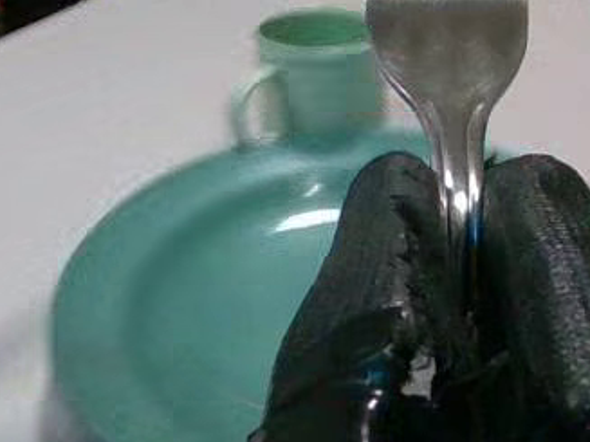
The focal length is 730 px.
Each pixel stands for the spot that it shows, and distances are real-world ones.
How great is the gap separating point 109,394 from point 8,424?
0.136ft

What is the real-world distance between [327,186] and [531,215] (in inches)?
11.26

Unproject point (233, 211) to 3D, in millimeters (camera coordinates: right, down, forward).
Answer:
(-27, -5, 349)

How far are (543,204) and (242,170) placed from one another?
11.48 inches

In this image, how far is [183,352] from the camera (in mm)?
289

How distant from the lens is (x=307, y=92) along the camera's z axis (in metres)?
0.37

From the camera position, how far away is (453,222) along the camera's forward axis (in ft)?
0.30

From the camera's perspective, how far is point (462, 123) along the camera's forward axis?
104 millimetres

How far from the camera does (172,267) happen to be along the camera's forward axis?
0.32 m

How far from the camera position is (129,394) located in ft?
0.88

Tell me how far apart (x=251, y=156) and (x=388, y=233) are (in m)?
0.30

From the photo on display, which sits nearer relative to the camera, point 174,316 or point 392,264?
point 392,264

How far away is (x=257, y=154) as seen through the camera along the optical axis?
14.59 inches

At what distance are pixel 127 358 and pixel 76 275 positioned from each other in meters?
0.04

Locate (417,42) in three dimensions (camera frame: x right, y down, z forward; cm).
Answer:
(1.9, -2.7, 10.9)

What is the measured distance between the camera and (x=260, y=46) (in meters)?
0.36

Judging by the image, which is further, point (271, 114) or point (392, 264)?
point (271, 114)

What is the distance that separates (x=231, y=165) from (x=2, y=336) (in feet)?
0.40

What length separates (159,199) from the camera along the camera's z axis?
0.34 meters

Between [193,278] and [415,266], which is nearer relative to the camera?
[415,266]

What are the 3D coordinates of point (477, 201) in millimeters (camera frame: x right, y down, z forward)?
(24, -2, 94)
